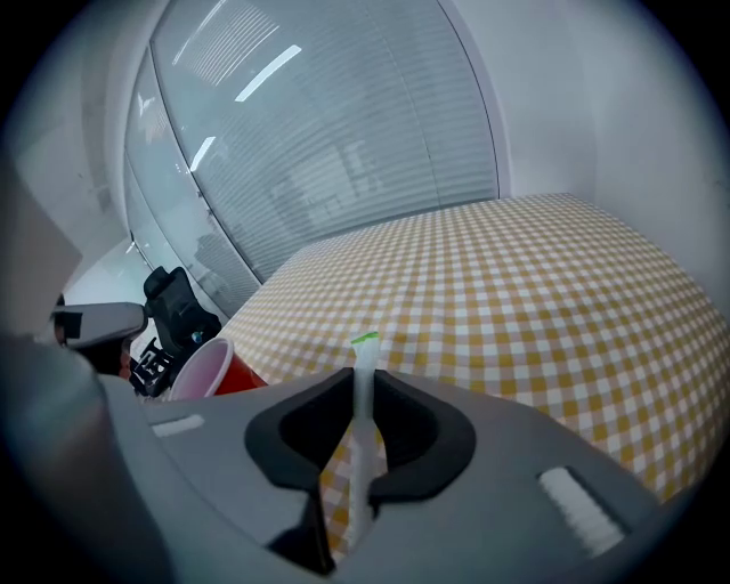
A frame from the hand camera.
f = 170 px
From the lens, point (465, 260) is about 19.7 cm away.
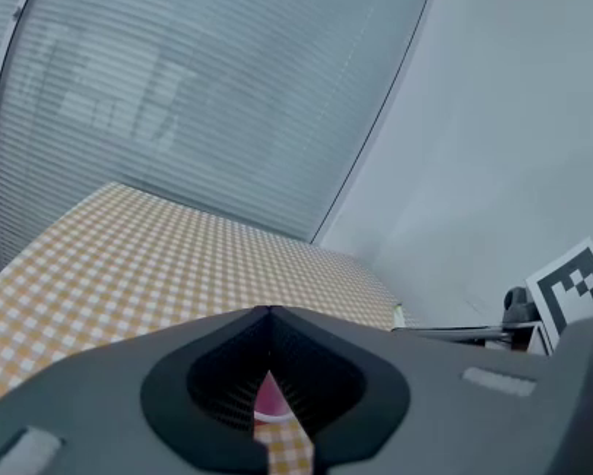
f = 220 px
From the lens, point (381, 287) is about 65.2 cm away.
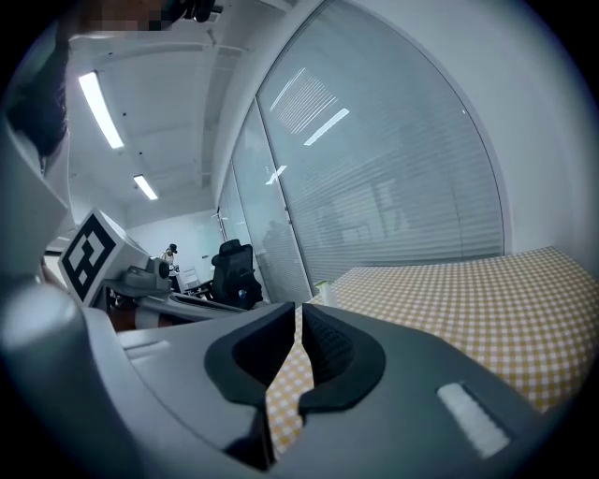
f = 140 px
From the lens, point (254, 254) is about 197.0 cm away.
